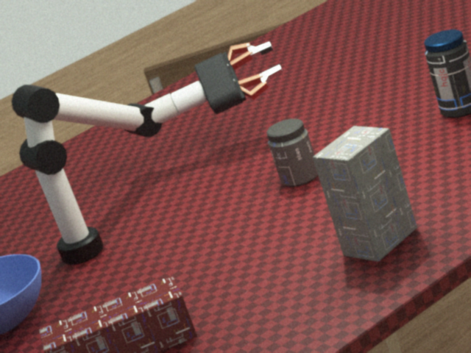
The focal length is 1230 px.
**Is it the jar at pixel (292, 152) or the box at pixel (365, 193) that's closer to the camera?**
The box

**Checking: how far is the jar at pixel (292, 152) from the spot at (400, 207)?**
About 0.31 meters

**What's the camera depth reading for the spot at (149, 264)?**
About 1.97 meters

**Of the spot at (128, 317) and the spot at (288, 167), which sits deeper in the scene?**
The spot at (288, 167)

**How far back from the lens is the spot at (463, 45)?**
About 2.08 meters

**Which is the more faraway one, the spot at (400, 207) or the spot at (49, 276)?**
The spot at (49, 276)

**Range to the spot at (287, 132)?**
About 2.03 meters

